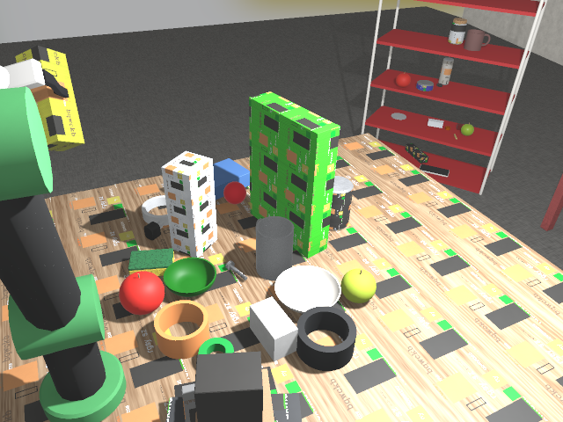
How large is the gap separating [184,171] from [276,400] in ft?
1.479

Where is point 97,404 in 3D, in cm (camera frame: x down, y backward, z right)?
(28.3, -69.5, -26.9)

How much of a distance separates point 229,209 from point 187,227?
208mm

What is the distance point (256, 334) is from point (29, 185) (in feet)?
1.768

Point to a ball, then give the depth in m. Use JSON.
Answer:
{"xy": [235, 192], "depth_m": 1.155}

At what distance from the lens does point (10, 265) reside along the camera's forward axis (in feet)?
1.569

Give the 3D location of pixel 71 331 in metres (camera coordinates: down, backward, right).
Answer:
(0.155, -0.612, -0.270)

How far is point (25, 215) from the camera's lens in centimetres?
44.0

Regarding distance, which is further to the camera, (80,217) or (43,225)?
(80,217)

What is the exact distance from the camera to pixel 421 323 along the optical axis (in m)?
0.887

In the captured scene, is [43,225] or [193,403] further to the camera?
[193,403]

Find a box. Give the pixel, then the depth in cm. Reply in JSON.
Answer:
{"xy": [273, 328], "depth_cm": 79.3}

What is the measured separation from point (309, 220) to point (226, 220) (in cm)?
24.8

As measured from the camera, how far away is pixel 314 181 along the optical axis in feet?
3.013

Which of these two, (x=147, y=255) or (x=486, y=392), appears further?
(x=147, y=255)

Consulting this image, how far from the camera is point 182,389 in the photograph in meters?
0.686

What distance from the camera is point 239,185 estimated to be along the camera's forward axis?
1167 millimetres

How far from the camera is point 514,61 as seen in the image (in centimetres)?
218.3

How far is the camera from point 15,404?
729 millimetres
